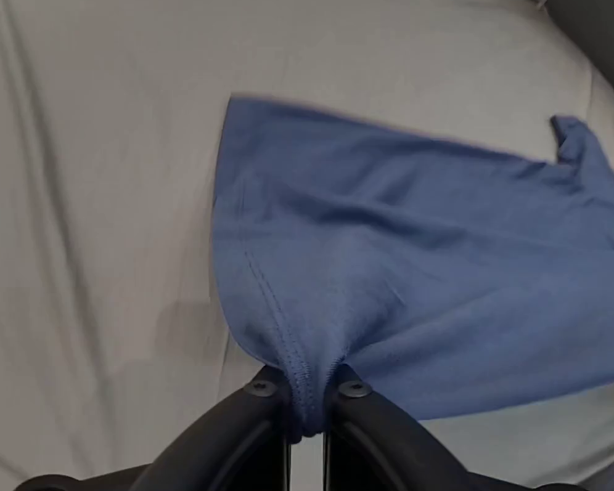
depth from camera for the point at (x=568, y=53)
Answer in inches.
about 30.4 in
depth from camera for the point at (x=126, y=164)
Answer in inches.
about 10.6 in
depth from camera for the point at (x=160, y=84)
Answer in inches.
about 12.7 in
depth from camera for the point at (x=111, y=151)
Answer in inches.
about 10.7 in
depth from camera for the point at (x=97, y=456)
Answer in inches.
about 6.7 in
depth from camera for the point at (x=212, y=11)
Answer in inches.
about 16.2 in
